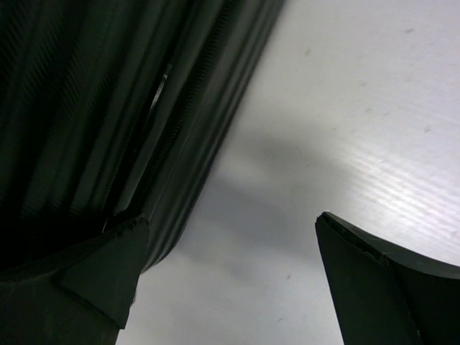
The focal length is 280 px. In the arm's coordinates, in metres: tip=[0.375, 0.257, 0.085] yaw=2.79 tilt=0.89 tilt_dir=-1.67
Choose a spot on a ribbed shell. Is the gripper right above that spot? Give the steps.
Ribbed shell: pixel (86, 93)
Going straight down, the gripper lands at: (263, 202)
Gap right in the picture ≈ -0.035 m
Gap up in the picture ≈ 0.053 m
Picture right, in the arm's axes = (cos(yaw), sin(yaw)) = (cos(2.79), sin(2.79)) = (-0.939, 0.344)
Picture up, in the arm's axes = (-sin(yaw), cos(yaw)) = (-0.344, -0.939)
Move = gap right × picture right + gap up × picture up = -0.035 × (-0.939, 0.344) + 0.053 × (-0.344, -0.939) = (0.015, -0.062) m
Goal = tip + move = (0.375, 0.257) + (0.015, -0.062) = (0.390, 0.195) m
Distance to move = √(0.015² + (-0.062)²) = 0.064 m
Lined up (within 0.02 m)? 0.064 ≥ 0.02, so no
